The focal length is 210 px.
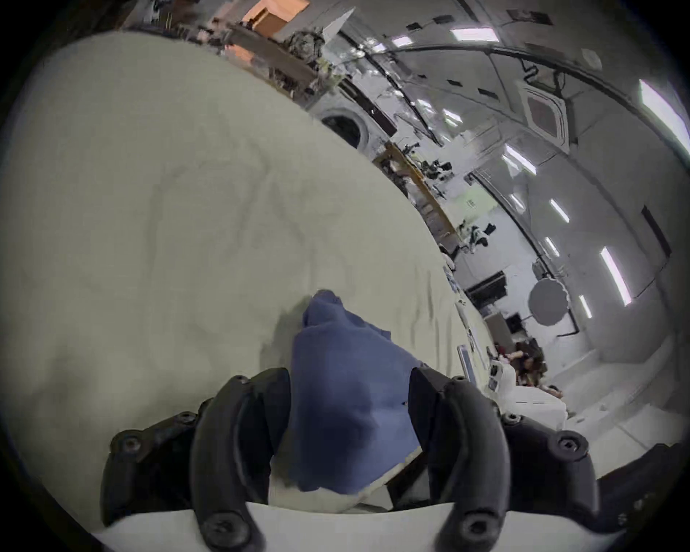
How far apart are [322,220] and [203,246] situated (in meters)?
0.199

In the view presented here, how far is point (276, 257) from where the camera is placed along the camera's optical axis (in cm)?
20.7

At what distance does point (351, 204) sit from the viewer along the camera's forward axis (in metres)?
0.446

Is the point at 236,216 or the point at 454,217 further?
the point at 454,217

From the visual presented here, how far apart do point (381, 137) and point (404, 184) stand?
10.904ft

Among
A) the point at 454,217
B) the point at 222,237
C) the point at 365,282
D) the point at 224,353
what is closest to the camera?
the point at 224,353

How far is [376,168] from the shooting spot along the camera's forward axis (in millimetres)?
1096

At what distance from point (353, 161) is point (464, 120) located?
810.9 cm

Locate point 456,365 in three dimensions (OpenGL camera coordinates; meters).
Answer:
(0.293, -0.235, -0.461)

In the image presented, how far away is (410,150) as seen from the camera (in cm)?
584.4

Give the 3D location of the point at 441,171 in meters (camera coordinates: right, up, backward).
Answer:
(2.148, 2.329, -3.917)

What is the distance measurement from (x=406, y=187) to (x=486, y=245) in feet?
7.202

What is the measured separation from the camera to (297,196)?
295mm

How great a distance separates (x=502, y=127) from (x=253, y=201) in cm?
833.2

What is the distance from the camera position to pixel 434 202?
1.926 meters

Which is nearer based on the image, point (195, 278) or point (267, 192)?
point (195, 278)

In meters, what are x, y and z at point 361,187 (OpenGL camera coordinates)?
(0.048, 0.266, -0.587)

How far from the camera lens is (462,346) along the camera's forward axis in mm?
556

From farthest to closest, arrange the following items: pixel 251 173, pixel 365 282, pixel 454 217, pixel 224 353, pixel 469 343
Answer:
pixel 454 217, pixel 469 343, pixel 365 282, pixel 251 173, pixel 224 353

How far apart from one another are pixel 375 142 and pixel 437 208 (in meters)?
1.041

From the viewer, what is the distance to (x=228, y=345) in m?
0.128

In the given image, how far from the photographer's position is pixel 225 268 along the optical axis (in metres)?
0.156

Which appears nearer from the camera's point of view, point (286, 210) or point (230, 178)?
point (230, 178)
